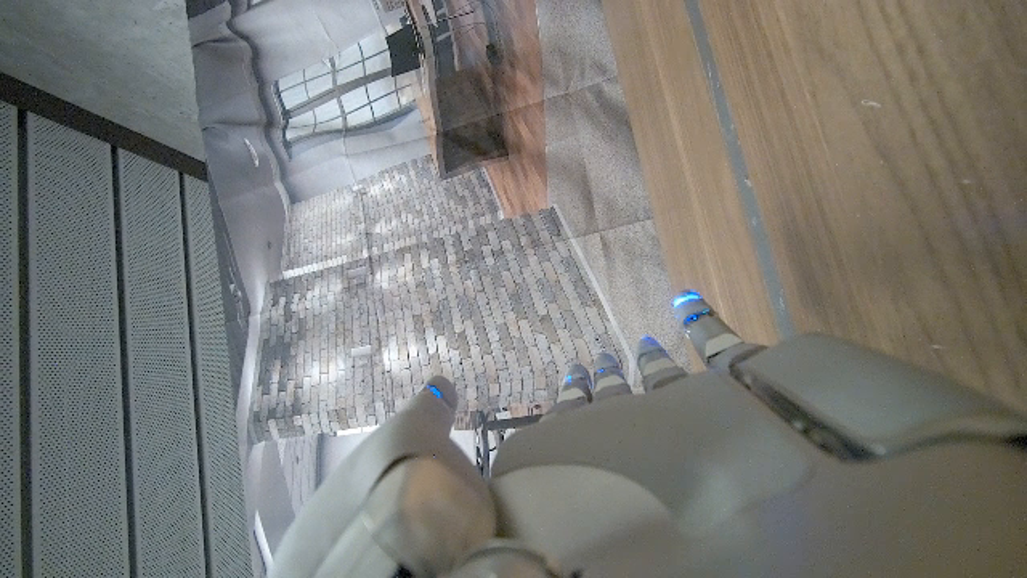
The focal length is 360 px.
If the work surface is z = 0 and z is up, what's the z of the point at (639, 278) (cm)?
3.4 cm
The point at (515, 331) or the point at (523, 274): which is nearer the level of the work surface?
The point at (523, 274)
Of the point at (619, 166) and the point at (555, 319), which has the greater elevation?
The point at (555, 319)
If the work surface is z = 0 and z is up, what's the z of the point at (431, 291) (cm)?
36.5 cm
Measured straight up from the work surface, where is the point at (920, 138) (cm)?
0.0 cm
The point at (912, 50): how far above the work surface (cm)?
0.0 cm
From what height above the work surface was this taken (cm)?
11.1 cm
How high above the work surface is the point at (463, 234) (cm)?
29.0 cm
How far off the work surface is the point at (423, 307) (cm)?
38.5 cm
